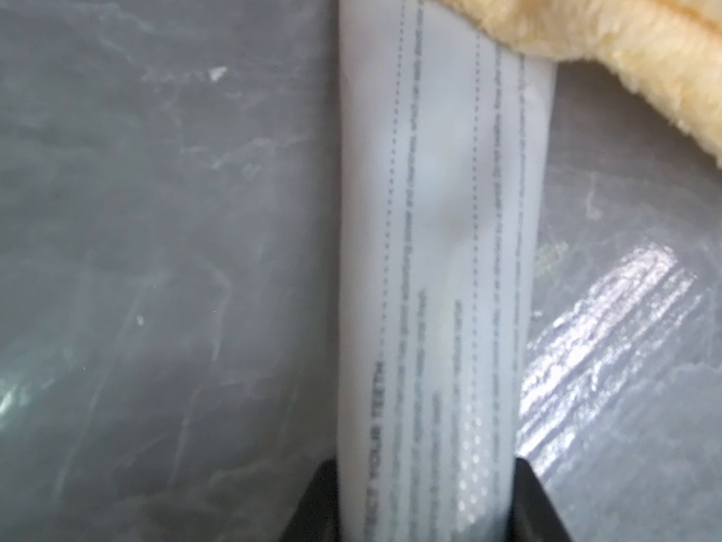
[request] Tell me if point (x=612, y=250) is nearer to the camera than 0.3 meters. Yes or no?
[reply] yes
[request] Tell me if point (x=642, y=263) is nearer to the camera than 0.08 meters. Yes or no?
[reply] no
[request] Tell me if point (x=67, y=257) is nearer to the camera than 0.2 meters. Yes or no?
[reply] yes
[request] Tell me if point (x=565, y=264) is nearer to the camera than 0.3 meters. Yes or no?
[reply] yes
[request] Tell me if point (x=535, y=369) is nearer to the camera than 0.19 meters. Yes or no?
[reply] yes
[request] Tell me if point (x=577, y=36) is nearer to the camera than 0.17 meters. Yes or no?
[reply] yes
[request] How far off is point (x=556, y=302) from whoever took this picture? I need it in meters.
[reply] about 0.110 meters
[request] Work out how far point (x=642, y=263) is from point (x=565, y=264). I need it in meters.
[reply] about 0.017 meters
